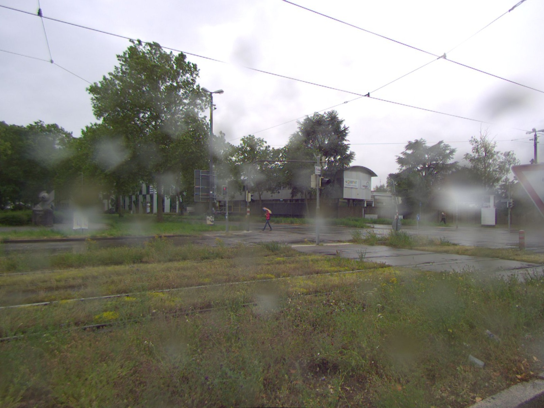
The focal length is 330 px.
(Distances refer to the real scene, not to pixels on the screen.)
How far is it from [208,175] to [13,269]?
72.6ft

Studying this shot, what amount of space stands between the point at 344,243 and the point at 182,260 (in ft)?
23.9

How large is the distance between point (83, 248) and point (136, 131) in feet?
95.5

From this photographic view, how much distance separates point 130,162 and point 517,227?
104 feet

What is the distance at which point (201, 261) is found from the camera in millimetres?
8522

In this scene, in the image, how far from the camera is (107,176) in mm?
32874

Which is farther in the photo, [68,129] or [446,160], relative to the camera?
[68,129]

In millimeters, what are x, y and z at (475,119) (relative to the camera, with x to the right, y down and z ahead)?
(2894, -1161, 4735)

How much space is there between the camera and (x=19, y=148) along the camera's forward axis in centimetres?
4353

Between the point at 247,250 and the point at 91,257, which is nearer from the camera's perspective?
the point at 91,257

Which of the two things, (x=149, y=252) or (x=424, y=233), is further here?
(x=424, y=233)

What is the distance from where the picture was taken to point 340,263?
878cm

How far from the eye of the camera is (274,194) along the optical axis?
70861 millimetres

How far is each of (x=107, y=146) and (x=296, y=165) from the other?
2653cm

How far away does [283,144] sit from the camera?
4853cm

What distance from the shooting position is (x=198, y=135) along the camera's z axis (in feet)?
112

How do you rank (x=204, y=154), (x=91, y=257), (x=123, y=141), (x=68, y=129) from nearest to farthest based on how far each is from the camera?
(x=91, y=257), (x=123, y=141), (x=204, y=154), (x=68, y=129)

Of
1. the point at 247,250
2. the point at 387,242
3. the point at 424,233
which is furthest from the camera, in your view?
the point at 424,233

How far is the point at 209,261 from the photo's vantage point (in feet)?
29.4

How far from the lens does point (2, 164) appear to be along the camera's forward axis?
141ft

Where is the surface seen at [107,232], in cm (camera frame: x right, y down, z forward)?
(-784, 128, 1604)

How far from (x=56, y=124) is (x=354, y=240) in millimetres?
73253

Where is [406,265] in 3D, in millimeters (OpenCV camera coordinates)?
(3357, 1470, 8289)
